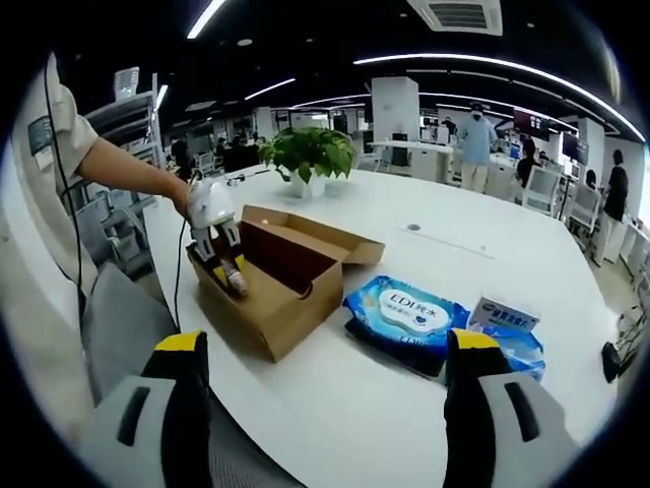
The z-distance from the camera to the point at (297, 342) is 283 millimetres.
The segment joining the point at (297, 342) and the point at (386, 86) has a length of 6107 millimetres.
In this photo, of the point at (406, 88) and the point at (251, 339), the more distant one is the point at (406, 88).
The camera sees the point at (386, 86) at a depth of 4429 millimetres.
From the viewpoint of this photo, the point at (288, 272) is 407 millimetres away.
